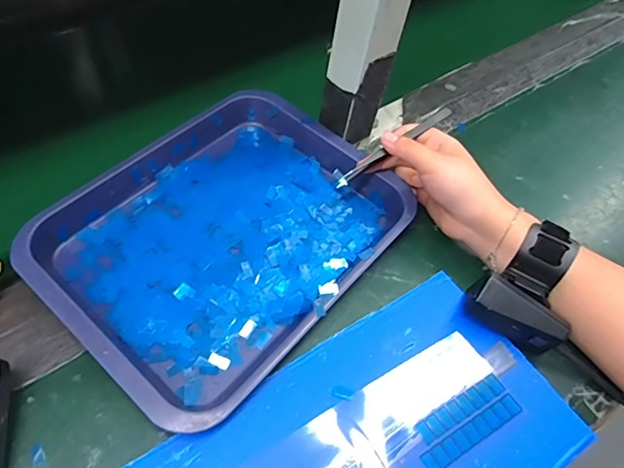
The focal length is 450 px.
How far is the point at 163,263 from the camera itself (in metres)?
0.359

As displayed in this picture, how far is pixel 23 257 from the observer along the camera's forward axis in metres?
0.319

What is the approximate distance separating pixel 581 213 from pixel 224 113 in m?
0.368

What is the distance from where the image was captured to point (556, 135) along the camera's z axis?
0.541m

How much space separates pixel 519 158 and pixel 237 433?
0.398 metres

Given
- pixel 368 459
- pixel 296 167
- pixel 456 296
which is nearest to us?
pixel 368 459

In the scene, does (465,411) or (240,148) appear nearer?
(465,411)

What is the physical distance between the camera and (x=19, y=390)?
294mm

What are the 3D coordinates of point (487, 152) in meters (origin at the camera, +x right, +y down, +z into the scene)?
(0.187, -0.087, 0.502)

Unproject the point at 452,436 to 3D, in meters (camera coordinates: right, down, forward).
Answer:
(0.094, 0.136, 0.315)

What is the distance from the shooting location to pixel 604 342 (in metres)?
0.348

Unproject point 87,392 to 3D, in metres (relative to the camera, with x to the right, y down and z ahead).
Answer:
(-0.155, 0.109, 0.301)

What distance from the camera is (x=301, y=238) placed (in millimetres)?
391

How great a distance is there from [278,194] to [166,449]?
22.7 cm

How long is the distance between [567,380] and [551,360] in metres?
0.017

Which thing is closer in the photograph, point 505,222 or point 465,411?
point 465,411

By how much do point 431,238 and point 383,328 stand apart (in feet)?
0.359

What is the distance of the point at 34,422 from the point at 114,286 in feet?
0.346

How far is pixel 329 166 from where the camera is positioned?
1.455 ft

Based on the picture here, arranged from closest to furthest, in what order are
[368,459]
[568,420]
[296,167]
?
1. [368,459]
2. [568,420]
3. [296,167]

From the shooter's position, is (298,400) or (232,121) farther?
(232,121)

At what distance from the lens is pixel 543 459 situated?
0.315 metres

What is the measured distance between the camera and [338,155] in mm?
434
